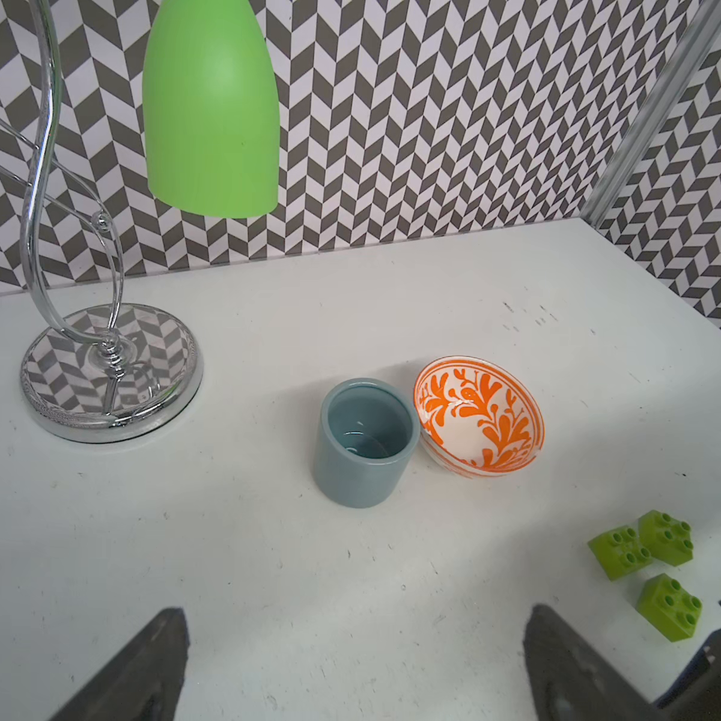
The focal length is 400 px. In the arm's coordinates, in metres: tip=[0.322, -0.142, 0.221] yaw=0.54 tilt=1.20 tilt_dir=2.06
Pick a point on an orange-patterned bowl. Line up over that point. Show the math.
Orange-patterned bowl: pixel (482, 422)
Spot straight below the gripper: (289, 713)
Error right in the picture ≈ 0.167 m
Error up in the picture ≈ 0.210 m
Picture right, in the arm's axes = (cos(yaw), sin(yaw)) = (cos(0.54), sin(0.54)) = (0.858, 0.514)
Picture up, in the arm's axes = (-sin(yaw), cos(yaw)) = (-0.514, 0.858)
Move = error right × picture right + error up × picture up = 0.167 × (0.858, 0.514) + 0.210 × (-0.514, 0.858) = (0.035, 0.266) m
Target = tip + move = (0.322, -0.142) + (0.035, 0.266) = (0.357, 0.124) m
Distance to move = √(0.035² + 0.266²) = 0.268 m
Lined up to begin with (within 0.02 m)? 0.268 ≥ 0.02, so no
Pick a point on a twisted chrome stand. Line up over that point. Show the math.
Twisted chrome stand: pixel (113, 369)
Spot straight below the gripper: (289, 713)
Error right in the picture ≈ -0.175 m
Error up in the picture ≈ 0.225 m
Picture right, in the arm's axes = (cos(yaw), sin(yaw)) = (cos(0.54), sin(0.54)) = (0.858, 0.514)
Picture up, in the arm's axes = (-sin(yaw), cos(yaw)) = (-0.514, 0.858)
Move = error right × picture right + error up × picture up = -0.175 × (0.858, 0.514) + 0.225 × (-0.514, 0.858) = (-0.266, 0.103) m
Target = tip + move = (0.322, -0.142) + (-0.266, 0.103) = (0.056, -0.039) m
Distance to move = √((-0.266)² + 0.103²) = 0.285 m
Lined up to begin with (within 0.02 m)? 0.285 ≥ 0.02, so no
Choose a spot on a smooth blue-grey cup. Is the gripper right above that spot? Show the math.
Smooth blue-grey cup: pixel (366, 439)
Spot straight below the gripper: (289, 713)
Error right in the picture ≈ 0.054 m
Error up in the picture ≈ 0.180 m
Picture right, in the arm's axes = (cos(yaw), sin(yaw)) = (cos(0.54), sin(0.54)) = (0.858, 0.514)
Picture up, in the arm's axes = (-sin(yaw), cos(yaw)) = (-0.514, 0.858)
Move = error right × picture right + error up × picture up = 0.054 × (0.858, 0.514) + 0.180 × (-0.514, 0.858) = (-0.046, 0.182) m
Target = tip + move = (0.322, -0.142) + (-0.046, 0.182) = (0.276, 0.040) m
Distance to move = √((-0.046)² + 0.182²) = 0.188 m
Lined up (within 0.02 m)? 0.188 ≥ 0.02, so no
